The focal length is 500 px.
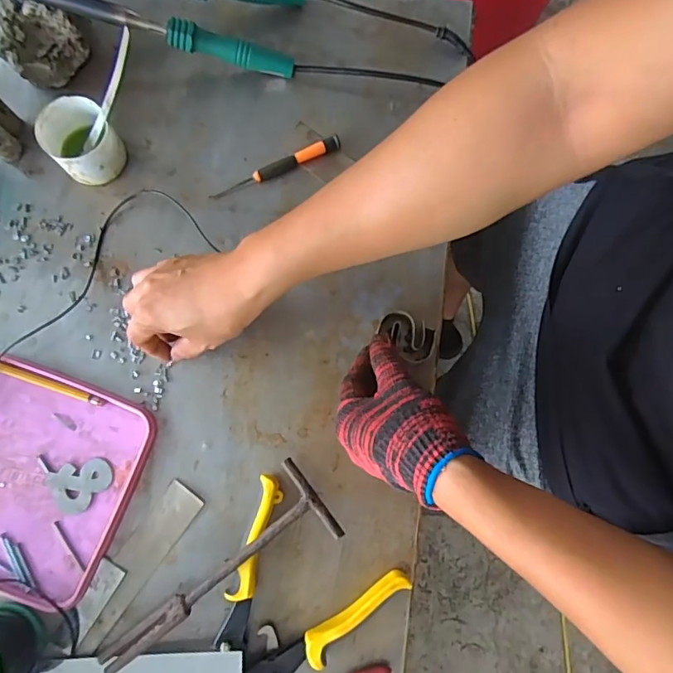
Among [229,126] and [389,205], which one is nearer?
[389,205]

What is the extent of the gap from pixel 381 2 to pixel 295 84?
0.140 metres

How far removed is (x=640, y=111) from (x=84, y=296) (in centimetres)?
46.9

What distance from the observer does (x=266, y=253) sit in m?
0.368

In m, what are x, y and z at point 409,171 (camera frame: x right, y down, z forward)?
(0.046, -0.105, 0.316)

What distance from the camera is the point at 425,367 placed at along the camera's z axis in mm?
484

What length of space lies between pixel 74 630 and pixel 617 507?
473 mm

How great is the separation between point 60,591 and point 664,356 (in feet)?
1.725

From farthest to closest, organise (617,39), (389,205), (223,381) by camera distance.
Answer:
(223,381) → (389,205) → (617,39)

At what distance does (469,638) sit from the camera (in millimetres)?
1137

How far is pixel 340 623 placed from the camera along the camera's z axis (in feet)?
1.392

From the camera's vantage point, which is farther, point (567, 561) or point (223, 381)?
point (223, 381)

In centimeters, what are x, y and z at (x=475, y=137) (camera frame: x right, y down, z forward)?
(8.2, -11.8, 29.4)

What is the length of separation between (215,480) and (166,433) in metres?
0.064

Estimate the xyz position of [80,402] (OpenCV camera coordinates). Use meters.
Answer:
(-0.240, 0.062, 0.466)

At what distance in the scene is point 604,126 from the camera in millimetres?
274

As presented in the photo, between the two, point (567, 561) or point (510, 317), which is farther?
point (510, 317)

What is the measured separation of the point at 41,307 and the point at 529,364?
1.591ft

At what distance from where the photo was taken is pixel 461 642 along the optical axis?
1.135 metres

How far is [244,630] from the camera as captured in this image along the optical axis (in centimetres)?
42.4

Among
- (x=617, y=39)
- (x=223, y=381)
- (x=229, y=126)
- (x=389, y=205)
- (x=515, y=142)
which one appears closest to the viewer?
(x=617, y=39)

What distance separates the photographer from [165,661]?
413 mm

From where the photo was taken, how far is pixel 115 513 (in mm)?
449
